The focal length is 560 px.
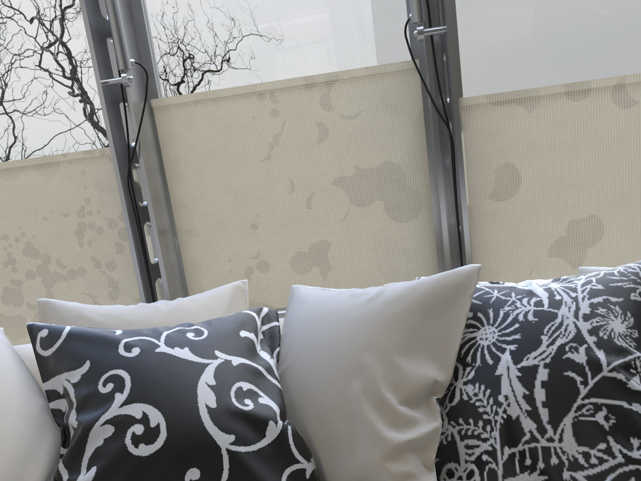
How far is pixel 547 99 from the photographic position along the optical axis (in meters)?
2.49

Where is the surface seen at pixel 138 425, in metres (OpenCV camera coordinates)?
(-0.33, 0.34, 1.02)

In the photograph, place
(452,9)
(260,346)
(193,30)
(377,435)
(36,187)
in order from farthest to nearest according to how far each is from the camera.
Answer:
(36,187)
(193,30)
(452,9)
(260,346)
(377,435)

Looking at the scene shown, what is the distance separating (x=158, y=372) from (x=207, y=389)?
0.10 m

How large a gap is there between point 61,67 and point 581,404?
2.78m

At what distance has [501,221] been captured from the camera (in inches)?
104

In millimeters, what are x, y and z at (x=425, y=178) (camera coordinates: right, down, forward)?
(500, -293, 2634)

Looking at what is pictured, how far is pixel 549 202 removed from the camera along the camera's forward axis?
259cm

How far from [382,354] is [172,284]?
186 centimetres

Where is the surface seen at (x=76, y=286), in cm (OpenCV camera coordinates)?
(-132, 25, 299)

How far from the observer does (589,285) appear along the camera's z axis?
1.19 meters

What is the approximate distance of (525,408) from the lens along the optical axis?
1.07 meters

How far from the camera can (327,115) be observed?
8.61ft

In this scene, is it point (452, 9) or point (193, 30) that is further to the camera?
point (193, 30)

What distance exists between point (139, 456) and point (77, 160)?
2.20 metres

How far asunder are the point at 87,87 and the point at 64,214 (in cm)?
66

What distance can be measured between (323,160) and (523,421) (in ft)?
5.93

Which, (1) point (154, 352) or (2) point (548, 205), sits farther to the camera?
(2) point (548, 205)

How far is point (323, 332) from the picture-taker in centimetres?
128

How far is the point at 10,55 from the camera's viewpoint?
282 cm

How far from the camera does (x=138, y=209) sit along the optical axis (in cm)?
266

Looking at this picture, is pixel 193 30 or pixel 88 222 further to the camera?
pixel 88 222

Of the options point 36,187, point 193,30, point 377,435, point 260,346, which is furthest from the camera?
point 36,187
